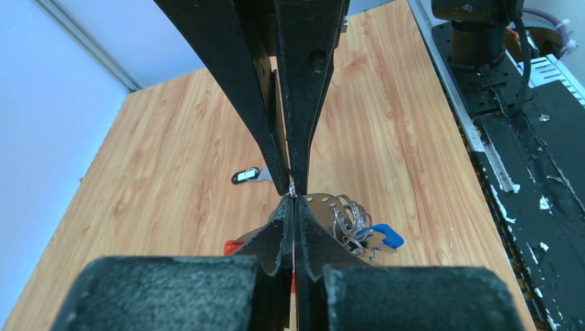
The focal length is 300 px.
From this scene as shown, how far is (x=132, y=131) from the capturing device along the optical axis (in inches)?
26.19

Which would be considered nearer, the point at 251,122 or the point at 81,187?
the point at 251,122

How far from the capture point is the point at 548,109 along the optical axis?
333 mm

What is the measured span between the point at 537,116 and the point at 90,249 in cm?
66.8

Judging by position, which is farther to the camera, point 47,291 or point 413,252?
point 47,291

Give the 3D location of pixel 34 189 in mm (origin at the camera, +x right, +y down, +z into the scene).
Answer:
(-501, 40, 559)

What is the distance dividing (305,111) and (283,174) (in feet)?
0.126

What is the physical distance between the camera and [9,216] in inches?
20.32

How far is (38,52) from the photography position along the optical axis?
2.028ft

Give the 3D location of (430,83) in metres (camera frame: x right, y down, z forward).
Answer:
(0.190, -0.122, 0.424)

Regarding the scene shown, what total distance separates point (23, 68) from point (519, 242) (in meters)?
0.854

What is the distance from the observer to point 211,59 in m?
0.104

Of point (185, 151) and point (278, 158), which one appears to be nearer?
point (278, 158)

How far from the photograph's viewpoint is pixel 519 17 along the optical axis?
12.92 inches

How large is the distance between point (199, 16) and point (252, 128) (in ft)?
0.167

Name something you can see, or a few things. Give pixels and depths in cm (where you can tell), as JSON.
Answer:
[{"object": "black-headed silver key", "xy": [245, 176], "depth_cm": 45.1}, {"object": "blue-headed silver key", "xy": [385, 236]}]

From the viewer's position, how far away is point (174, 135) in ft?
1.942

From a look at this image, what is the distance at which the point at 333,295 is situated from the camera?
1.34 inches
